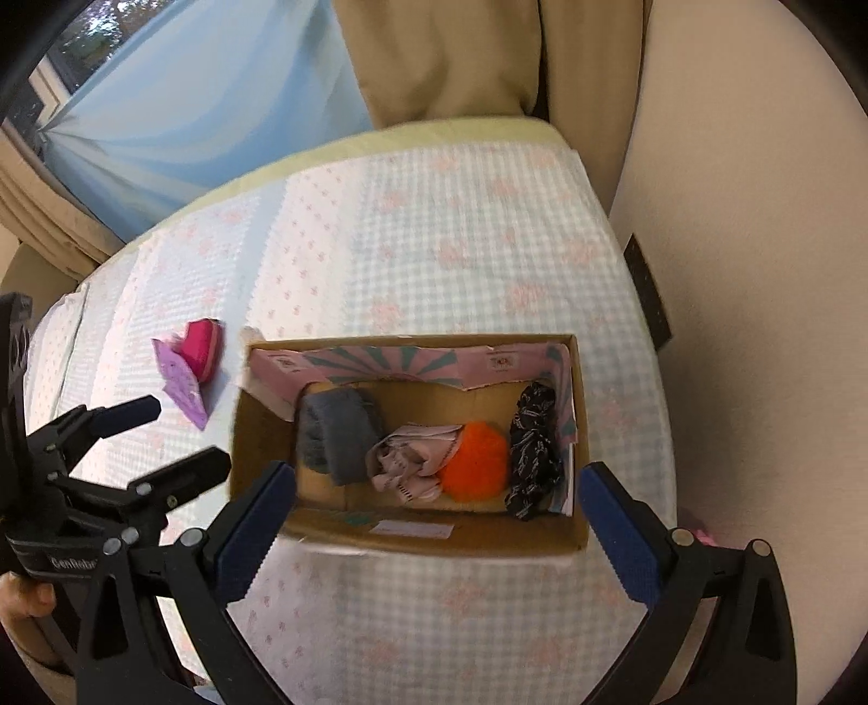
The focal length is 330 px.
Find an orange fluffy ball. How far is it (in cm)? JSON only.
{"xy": [477, 461], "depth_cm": 27.0}
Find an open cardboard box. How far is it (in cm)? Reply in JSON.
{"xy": [260, 434], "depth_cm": 31.1}
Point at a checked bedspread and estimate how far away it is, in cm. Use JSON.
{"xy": [461, 244], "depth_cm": 41.5}
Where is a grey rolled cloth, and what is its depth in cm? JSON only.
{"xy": [336, 434], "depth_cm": 29.1}
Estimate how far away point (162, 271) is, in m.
0.57
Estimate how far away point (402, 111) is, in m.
0.56
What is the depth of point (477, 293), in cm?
38.5
